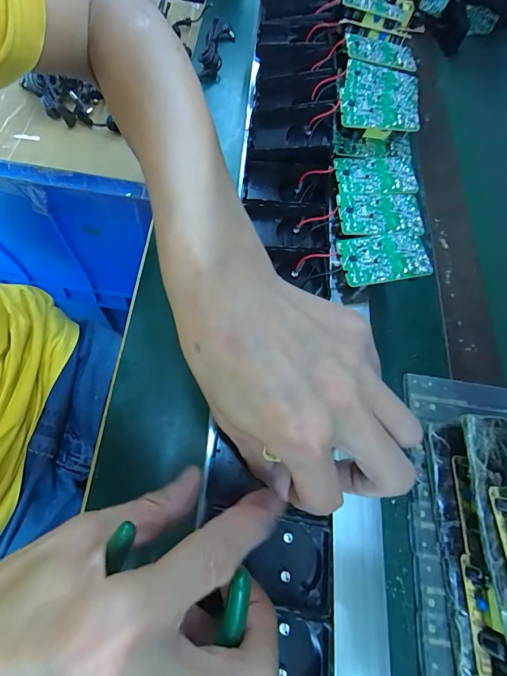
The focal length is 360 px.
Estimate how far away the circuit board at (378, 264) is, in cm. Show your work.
Opposite edges: (340, 265), (425, 250)
Physical span ≈ 6.4 cm
Span in pixels = √((425 - 340)² + (265 - 250)²) = 86 px
Distance = focal length · physical span / span in pixels = 360 · 6.4 / 86 = 26.8 cm
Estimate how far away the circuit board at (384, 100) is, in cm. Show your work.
Opposite edges: (339, 96), (417, 96)
Physical span ≈ 6.5 cm
Span in pixels = 417 - 339 = 78 px
Distance = focal length · physical span / span in pixels = 360 · 6.5 / 78 = 30.0 cm
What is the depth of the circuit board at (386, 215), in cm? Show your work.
Opposite edges: (337, 215), (421, 215)
Physical span ≈ 6.4 cm
Span in pixels = 421 - 337 = 84 px
Distance = focal length · physical span / span in pixels = 360 · 6.4 / 84 = 27.4 cm
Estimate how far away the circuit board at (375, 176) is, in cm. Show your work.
Opposite edges: (335, 172), (415, 176)
Physical span ≈ 6.5 cm
Span in pixels = √((415 - 335)² + (176 - 172)²) = 80 px
Distance = focal length · physical span / span in pixels = 360 · 6.5 / 80 = 29.2 cm
